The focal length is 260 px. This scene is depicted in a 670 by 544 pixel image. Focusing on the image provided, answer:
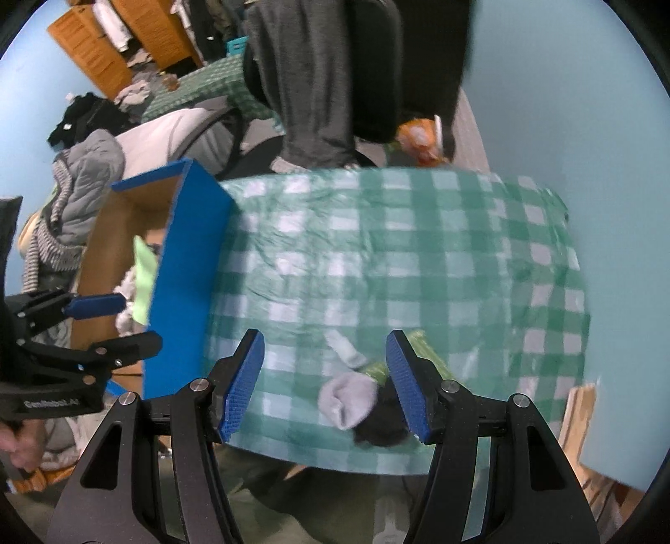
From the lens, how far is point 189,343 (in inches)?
10.95

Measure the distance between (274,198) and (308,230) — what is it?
7.7cm

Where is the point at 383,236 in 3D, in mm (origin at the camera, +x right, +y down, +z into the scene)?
(72, -41, 303)

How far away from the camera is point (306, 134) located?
1.959 ft

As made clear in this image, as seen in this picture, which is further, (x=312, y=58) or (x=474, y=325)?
(x=312, y=58)

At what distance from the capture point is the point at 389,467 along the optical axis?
8.64 inches

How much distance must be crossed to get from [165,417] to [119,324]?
1.193 feet

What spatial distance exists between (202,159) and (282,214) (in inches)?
39.16

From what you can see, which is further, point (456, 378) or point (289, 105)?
point (289, 105)

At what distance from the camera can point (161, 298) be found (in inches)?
9.06

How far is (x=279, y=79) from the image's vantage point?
489mm

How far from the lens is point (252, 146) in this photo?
1.380 m

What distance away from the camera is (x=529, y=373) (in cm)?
21.3

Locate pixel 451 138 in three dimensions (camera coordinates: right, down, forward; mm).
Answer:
(554, -578, 919)

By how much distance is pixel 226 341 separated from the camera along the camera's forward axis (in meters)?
0.306

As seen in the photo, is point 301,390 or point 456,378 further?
point 301,390

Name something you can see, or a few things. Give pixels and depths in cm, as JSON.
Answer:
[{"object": "grey garment", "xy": [310, 84], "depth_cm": 46.9}, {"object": "office chair", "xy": [377, 71], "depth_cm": 36.3}]

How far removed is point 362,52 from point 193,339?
0.561 metres
